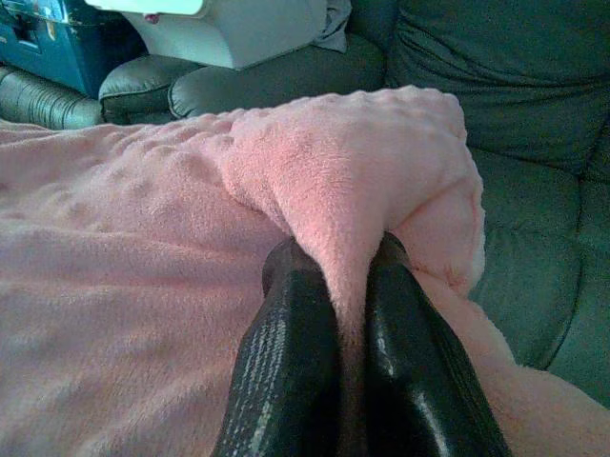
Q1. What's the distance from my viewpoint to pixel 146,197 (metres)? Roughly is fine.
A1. 0.12

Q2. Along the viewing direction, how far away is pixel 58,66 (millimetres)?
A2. 983

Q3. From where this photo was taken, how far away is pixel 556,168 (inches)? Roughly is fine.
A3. 33

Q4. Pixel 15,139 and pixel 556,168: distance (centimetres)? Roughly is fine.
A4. 95

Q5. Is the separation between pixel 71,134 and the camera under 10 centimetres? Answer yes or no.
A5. no

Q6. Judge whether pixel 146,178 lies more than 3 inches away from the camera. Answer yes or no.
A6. yes

